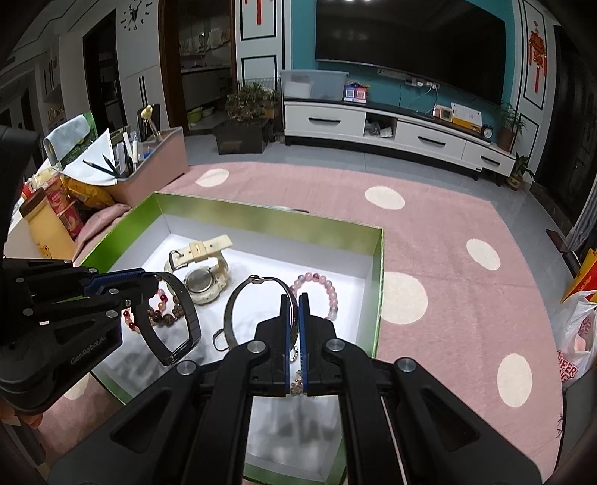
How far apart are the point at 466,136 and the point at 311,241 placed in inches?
71.98

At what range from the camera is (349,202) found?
353mm

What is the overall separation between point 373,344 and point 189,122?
10.568 ft

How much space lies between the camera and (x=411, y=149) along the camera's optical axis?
1475 mm

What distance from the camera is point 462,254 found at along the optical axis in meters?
0.266

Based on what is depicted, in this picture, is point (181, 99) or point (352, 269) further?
point (181, 99)

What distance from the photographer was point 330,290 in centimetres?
22.7

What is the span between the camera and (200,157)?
64.77 inches

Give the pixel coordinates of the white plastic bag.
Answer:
[575,345]

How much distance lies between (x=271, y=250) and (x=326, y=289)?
7.2cm

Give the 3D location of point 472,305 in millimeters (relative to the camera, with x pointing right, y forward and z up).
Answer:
(209, 205, -75)

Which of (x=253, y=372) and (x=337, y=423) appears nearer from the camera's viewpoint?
(x=253, y=372)

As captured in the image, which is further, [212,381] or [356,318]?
[356,318]

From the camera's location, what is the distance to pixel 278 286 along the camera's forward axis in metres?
0.237

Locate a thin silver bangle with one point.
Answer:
(239,302)

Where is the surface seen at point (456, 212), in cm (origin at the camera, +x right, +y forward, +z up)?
(29.4, 34.2, 5.4)

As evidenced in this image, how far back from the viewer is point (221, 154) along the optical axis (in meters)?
1.653

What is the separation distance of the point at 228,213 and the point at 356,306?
162 millimetres

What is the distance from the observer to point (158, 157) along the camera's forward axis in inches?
14.26
